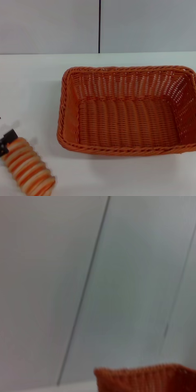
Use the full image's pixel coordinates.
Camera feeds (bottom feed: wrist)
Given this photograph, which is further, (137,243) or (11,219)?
(137,243)

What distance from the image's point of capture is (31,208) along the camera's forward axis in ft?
1.30

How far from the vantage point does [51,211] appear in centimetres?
42.2

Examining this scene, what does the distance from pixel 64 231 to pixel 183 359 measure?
0.69m

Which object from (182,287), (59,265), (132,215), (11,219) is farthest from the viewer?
(182,287)

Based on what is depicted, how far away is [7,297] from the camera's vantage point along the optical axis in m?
0.40

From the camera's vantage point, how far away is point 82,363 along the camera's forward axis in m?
0.55

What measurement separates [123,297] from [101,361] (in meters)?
0.16

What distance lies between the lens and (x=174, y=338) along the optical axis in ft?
2.69

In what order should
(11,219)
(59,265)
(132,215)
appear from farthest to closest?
1. (132,215)
2. (59,265)
3. (11,219)

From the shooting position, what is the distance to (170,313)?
2.519 ft

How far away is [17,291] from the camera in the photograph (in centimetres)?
40.8

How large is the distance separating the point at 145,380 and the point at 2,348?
0.827 feet

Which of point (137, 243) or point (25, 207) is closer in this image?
point (25, 207)

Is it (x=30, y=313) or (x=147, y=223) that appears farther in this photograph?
(x=147, y=223)

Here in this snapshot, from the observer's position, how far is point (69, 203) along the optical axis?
1.451 feet

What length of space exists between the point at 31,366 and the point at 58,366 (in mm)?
62

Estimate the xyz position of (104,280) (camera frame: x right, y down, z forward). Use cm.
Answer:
(1.5, -3.1, 54.0)

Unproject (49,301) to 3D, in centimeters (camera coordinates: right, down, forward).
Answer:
(-8.9, 1.4, 45.3)

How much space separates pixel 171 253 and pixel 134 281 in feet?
0.56

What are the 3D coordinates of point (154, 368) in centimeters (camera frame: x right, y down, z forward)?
(10.5, 14.1, 47.1)

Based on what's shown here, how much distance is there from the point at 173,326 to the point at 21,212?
1.943 feet

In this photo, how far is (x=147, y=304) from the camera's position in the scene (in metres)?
0.67
